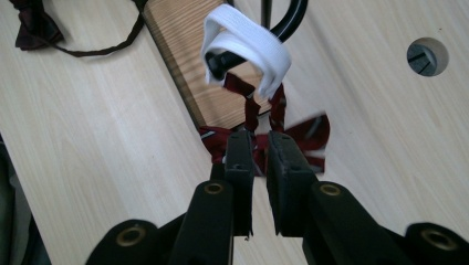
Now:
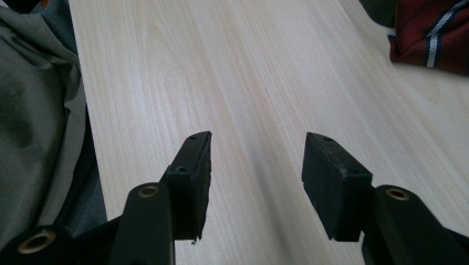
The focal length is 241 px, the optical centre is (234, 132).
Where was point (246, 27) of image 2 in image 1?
[127, 140]
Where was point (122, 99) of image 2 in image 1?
[51, 195]
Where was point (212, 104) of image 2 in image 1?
[111, 195]
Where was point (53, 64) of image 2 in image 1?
out of view
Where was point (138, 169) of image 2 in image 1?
[70, 240]
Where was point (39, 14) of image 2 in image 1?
out of view
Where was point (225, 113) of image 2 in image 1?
[119, 200]
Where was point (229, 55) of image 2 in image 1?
[118, 161]
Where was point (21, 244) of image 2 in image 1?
on the gripper
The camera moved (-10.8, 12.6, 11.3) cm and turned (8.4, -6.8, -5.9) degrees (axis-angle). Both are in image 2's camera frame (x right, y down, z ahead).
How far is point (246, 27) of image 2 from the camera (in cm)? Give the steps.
Match in image 1: (127, 140)
Lens distortion: small
With the camera's turn undone = (127, 140) rotated by (-8.4, 6.8, 5.9) degrees = (157, 165)
Disparity in y = 165 − 27 = 138 px
Pixels from centre = 165 − 132 = 33 px
Depth = (focal length × move down − pixels from centre × move ahead) ÷ disparity = (241 × 12.6 − 33 × 11.3) ÷ 138 = (3036.6 − 372.9) ÷ 138 = 2663.7 ÷ 138 = 19.3 cm
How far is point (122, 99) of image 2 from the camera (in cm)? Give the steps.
Match in image 1: (51, 195)
Lens distortion: small
With the camera's turn undone = (51, 195) rotated by (-8.4, 6.8, 5.9) degrees = (79, 210)
Disparity in y = 210 − 99 = 111 px
Pixels from centre = 210 − 132 = 78 px
Depth = (focal length × move down − pixels from centre × move ahead) ÷ disparity = (241 × 12.6 − 78 × 11.3) ÷ 111 = (3036.6 − 881.4) ÷ 111 = 2155.2 ÷ 111 = 19.4 cm
